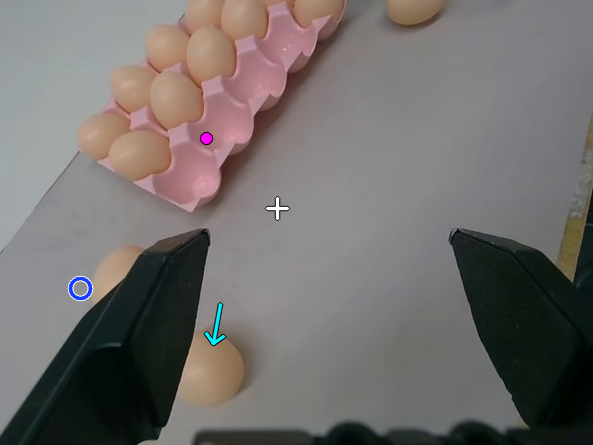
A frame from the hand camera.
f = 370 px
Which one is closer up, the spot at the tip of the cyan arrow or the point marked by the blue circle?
The spot at the tip of the cyan arrow
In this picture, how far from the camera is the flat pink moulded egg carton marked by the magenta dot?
0.269 meters
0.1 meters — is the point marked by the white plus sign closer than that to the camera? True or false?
False
